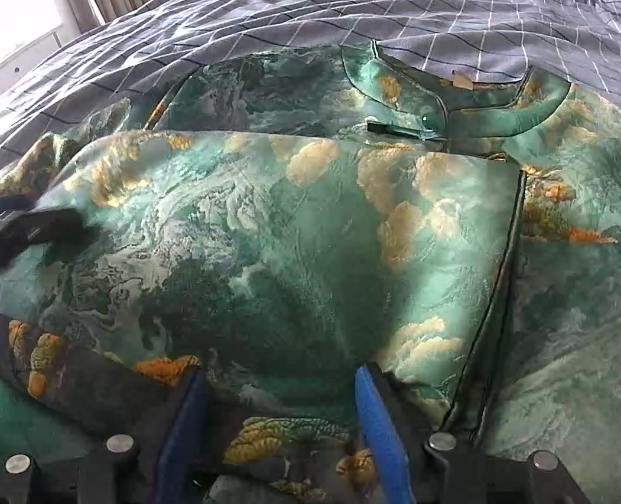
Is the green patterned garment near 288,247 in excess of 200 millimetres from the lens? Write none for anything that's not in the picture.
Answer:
no
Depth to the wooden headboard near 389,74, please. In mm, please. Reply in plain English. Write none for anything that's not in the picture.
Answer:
none
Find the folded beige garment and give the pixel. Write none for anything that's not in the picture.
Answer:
none
